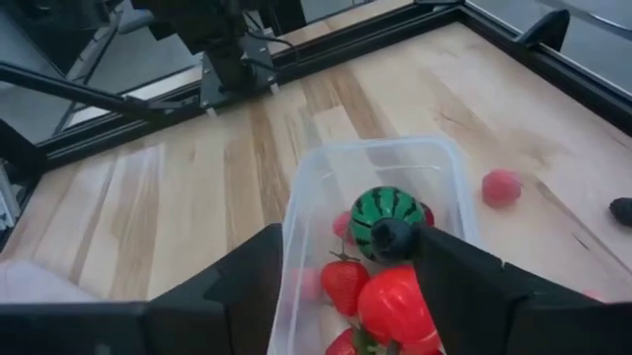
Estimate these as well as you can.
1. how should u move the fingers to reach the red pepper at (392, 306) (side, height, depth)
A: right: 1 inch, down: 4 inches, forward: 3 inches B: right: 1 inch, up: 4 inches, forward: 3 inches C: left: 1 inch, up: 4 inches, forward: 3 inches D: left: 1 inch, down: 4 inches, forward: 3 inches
A
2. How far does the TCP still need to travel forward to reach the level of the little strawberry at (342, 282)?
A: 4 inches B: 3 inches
A
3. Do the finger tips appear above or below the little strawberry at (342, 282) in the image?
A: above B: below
A
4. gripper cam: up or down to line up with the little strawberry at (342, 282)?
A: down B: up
A
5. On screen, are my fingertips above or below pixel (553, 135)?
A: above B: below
B
